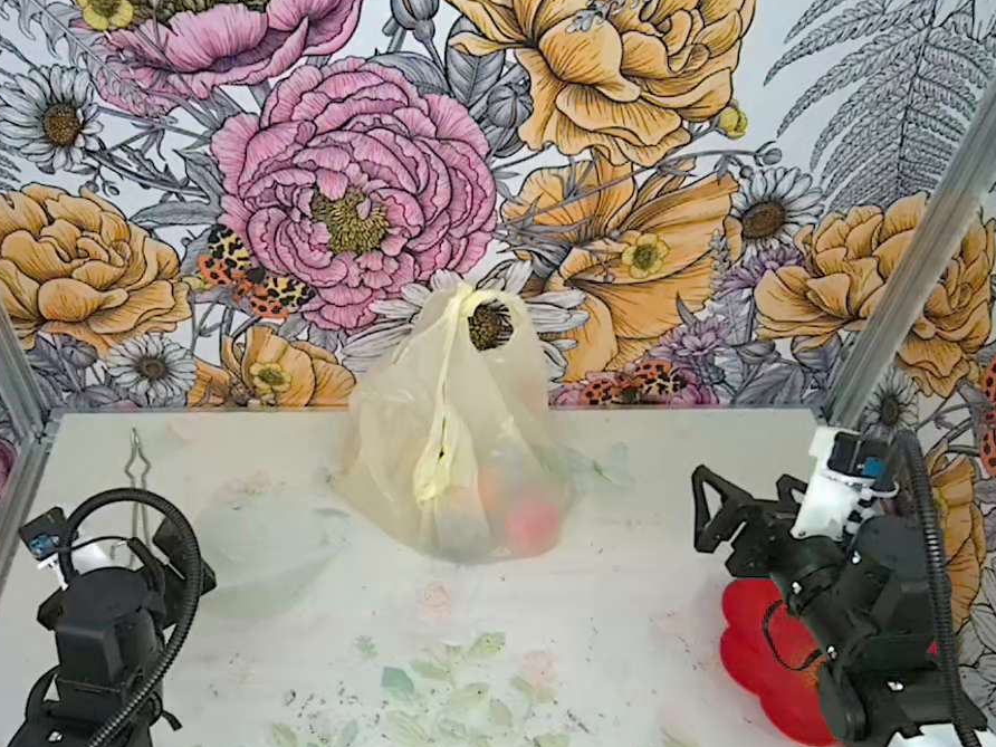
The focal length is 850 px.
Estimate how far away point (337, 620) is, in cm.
102.1
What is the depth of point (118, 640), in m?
0.591
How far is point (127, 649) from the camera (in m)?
0.601
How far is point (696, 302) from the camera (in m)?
1.141
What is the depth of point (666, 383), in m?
1.257
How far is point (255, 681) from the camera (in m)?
0.969
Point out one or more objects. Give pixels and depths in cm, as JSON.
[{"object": "translucent yellowish plastic bag", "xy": [455, 446], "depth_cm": 93.1}]
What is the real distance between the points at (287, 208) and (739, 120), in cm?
52.9
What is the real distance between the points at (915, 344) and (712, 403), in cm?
27.3
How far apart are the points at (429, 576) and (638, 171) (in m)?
0.545
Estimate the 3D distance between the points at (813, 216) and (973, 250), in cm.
18.1
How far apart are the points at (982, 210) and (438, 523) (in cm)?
72.6
